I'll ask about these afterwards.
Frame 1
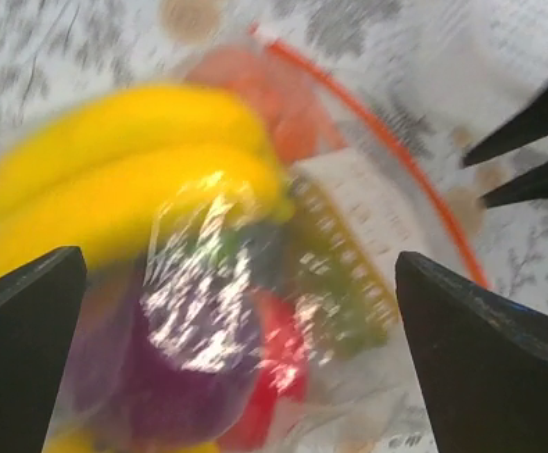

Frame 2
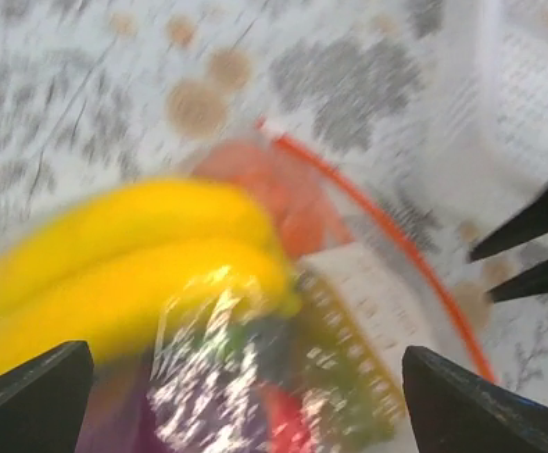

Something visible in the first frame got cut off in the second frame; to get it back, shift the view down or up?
down

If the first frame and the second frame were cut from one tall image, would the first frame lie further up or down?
down

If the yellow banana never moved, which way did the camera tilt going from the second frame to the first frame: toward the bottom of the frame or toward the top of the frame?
toward the bottom of the frame

